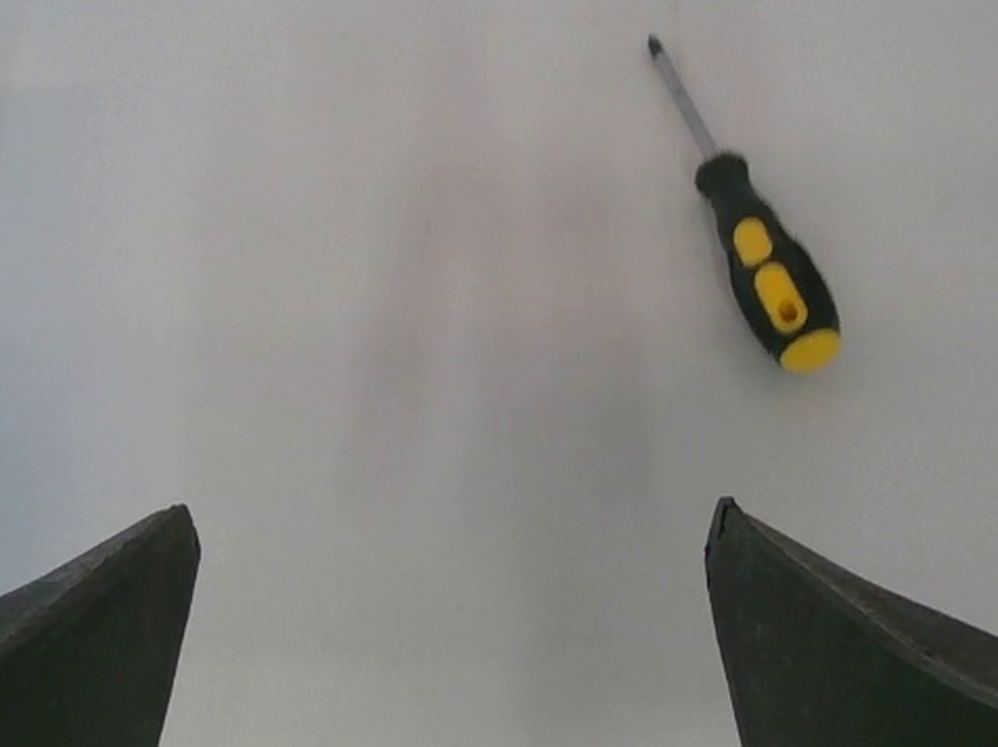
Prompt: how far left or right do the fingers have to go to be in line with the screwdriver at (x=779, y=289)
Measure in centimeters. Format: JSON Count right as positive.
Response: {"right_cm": 9.7}

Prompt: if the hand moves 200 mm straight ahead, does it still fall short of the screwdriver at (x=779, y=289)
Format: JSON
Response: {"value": false}

